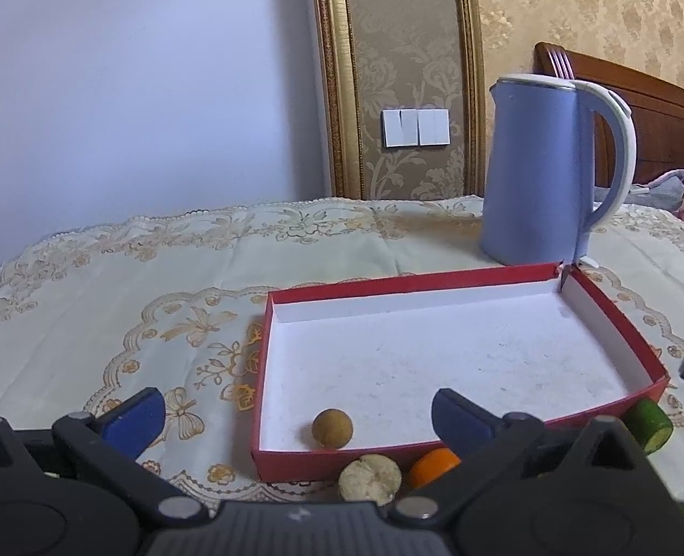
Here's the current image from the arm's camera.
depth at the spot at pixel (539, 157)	0.406 m
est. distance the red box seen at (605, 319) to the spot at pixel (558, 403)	0.118 m
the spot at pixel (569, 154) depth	0.394 m
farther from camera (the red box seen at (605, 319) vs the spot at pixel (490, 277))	the spot at pixel (490, 277)
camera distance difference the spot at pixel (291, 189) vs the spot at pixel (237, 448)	0.760 m
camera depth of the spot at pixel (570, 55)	0.926 m
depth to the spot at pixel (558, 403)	0.271 m
